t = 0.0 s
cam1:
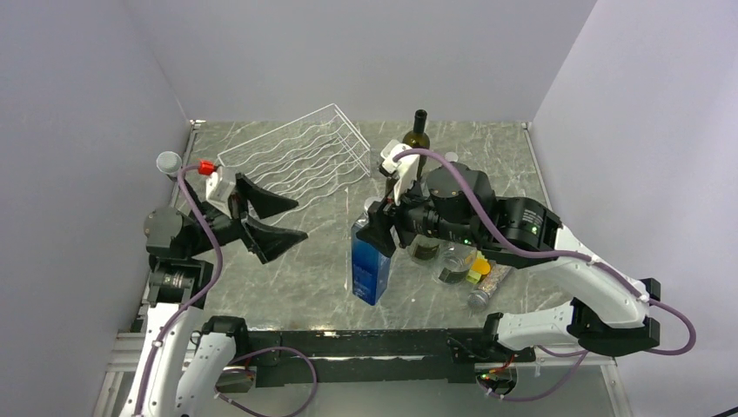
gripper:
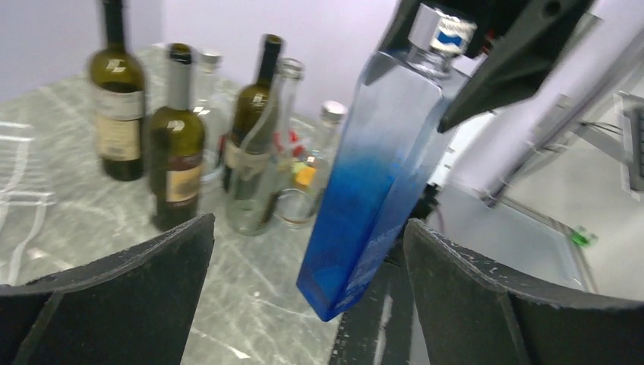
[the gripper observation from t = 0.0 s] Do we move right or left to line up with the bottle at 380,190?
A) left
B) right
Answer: B)
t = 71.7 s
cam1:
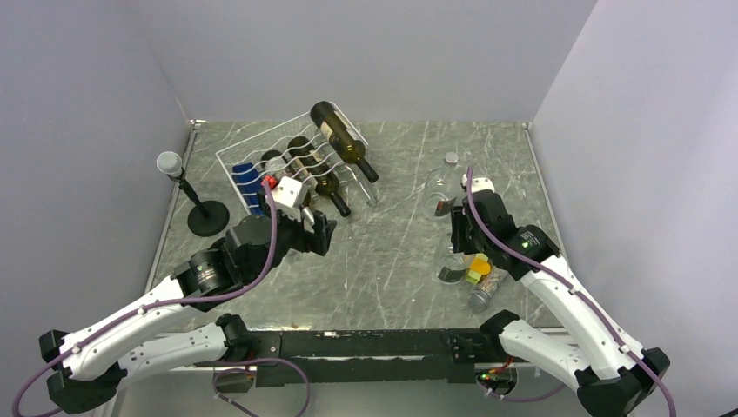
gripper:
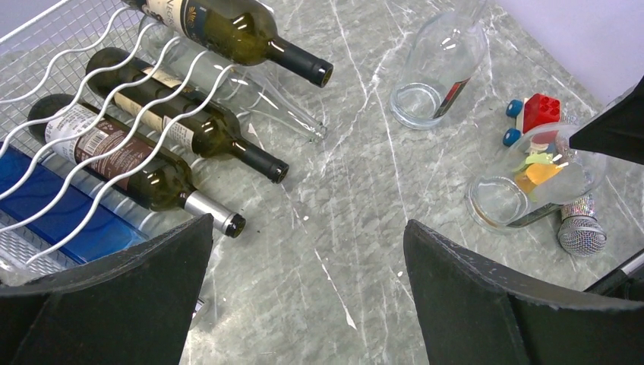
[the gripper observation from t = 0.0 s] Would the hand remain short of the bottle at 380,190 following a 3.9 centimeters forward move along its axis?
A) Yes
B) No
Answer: A)
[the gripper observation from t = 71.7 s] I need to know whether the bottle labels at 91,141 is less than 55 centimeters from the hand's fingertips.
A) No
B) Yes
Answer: B)
